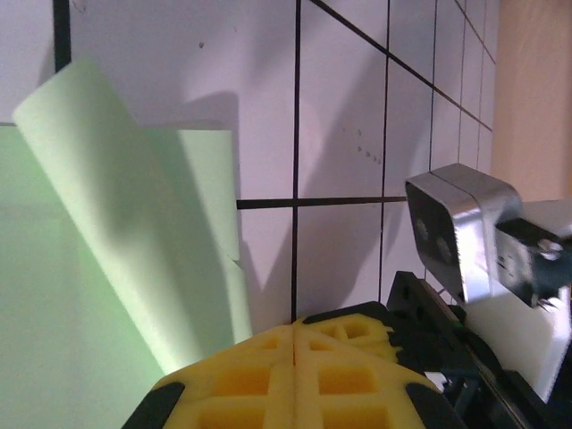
[request] how far between the sheet @ (80,295) and pixel (471,260)
[reply] 4.9 inches.
[request] How far away does the sheet @ (80,295) sit from the point where this was shot?
[reply] 3.9 inches.
[request] Tell me if the tiles @ (206,67) is nearer to the camera than 8 inches. Reply YES or NO.
[reply] YES.
